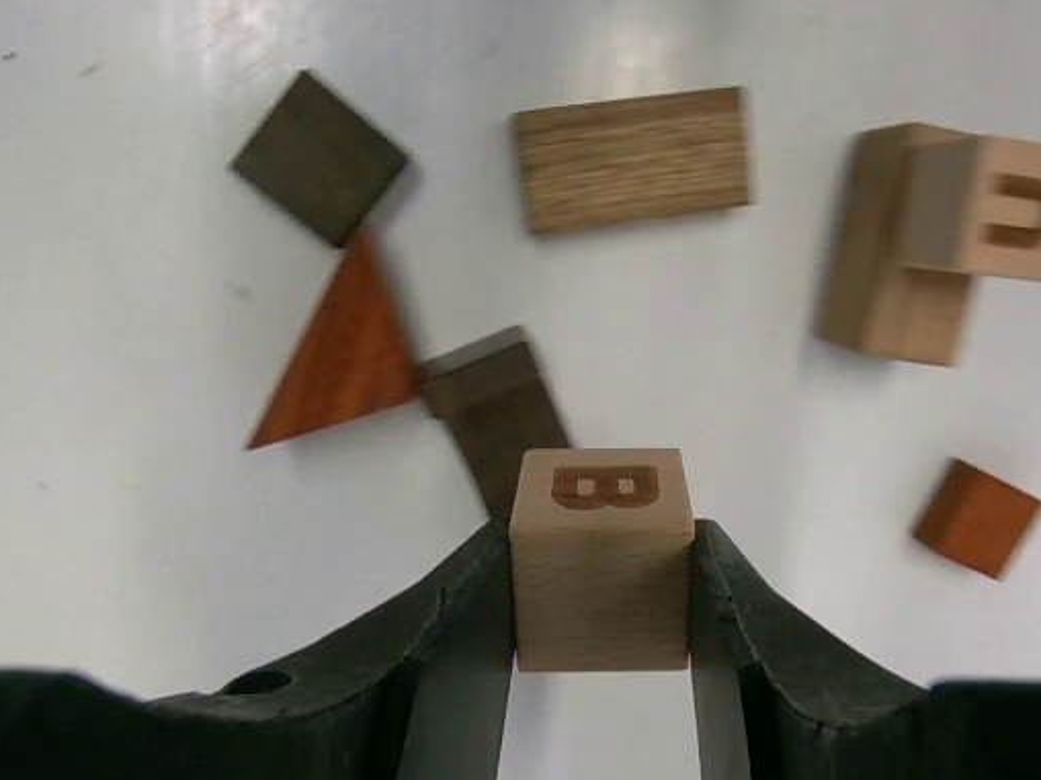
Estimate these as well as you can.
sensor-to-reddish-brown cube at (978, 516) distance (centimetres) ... 25.2
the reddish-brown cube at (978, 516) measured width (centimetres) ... 3.1
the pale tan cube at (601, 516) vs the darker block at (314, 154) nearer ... pale tan cube
